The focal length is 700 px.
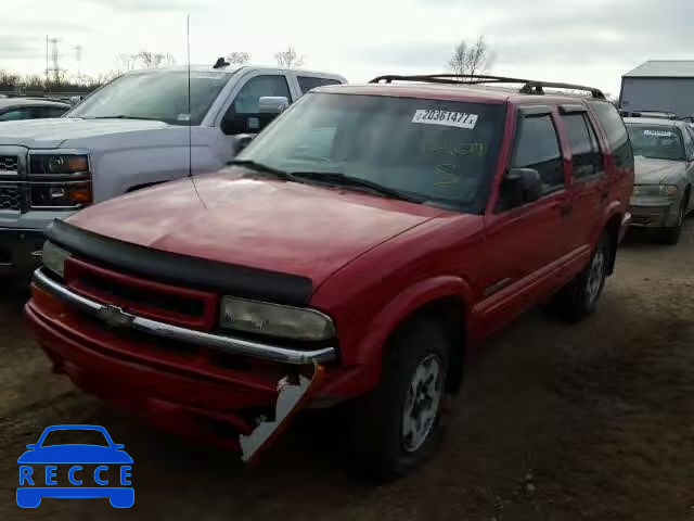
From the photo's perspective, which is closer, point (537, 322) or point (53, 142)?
point (53, 142)

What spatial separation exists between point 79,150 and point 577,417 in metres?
3.70

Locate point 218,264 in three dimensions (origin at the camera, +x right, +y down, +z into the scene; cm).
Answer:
(-50, 1, 274)

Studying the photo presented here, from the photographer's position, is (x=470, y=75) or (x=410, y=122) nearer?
(x=410, y=122)

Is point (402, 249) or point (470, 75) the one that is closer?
point (402, 249)

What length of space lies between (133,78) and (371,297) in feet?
16.3

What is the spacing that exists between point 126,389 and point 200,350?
0.39 m

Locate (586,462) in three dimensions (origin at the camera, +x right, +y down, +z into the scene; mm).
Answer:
(1213, 1026, 3547)

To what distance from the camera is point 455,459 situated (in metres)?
3.53

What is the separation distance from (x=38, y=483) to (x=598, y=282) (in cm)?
475

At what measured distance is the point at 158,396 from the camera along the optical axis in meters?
2.77

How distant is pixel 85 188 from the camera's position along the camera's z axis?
4.90 m

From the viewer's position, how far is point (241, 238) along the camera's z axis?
2938 millimetres

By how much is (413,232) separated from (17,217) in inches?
122

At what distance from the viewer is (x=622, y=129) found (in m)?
6.20

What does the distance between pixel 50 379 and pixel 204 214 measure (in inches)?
67.6

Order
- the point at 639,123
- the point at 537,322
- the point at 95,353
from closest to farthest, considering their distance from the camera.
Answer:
1. the point at 95,353
2. the point at 537,322
3. the point at 639,123

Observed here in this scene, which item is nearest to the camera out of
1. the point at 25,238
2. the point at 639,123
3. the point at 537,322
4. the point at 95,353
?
the point at 95,353

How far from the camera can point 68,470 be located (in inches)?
126

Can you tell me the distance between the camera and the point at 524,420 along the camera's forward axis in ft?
13.2

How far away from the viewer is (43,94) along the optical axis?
88.0 ft

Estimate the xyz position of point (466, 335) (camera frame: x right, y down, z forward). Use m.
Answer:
(0.62, 0.39, 3.60)

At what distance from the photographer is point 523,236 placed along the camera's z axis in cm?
402
